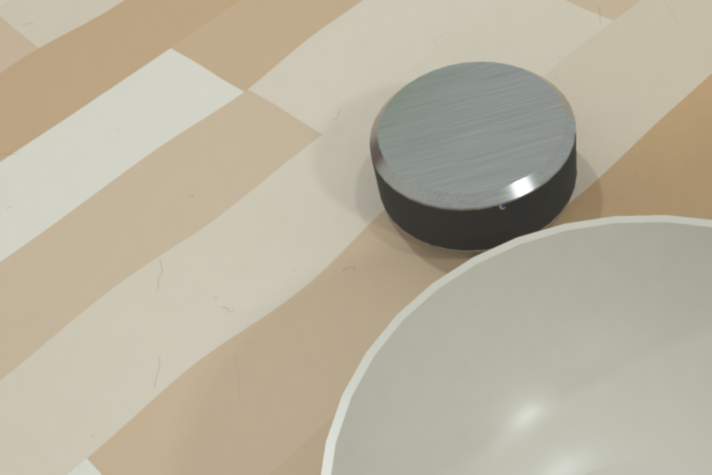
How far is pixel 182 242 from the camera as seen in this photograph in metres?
0.469

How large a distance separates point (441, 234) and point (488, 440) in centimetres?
9.7

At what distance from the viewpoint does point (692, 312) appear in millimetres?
360

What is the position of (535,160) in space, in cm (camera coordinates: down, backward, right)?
(-3.0, -41.7, 7.0)

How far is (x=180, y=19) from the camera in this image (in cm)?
57.6

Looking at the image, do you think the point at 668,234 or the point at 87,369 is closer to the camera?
the point at 668,234

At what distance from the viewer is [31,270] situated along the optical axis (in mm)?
474

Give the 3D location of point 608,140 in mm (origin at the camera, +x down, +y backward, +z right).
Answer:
(-42, -465, 111)

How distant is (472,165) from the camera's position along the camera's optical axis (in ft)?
1.381

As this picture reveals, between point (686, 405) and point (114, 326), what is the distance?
0.754 feet

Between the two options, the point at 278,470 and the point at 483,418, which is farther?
the point at 278,470

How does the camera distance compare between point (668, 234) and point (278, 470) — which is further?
point (278, 470)

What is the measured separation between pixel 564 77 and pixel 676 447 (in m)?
0.199

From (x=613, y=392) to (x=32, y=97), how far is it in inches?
13.46

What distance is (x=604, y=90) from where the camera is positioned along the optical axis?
48.5 centimetres

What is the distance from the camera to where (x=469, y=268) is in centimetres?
34.7

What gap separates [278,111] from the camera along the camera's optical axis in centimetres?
51.4
